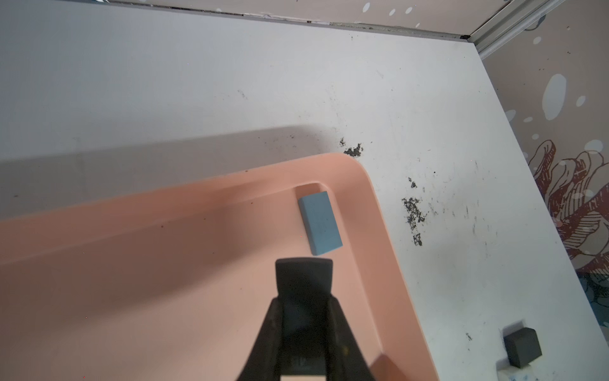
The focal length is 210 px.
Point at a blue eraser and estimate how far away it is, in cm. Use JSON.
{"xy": [324, 241], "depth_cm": 16.7}
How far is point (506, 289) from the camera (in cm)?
25.4
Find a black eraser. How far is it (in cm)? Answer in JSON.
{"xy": [523, 348], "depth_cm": 22.7}
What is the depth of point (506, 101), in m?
0.407
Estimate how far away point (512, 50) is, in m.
0.387
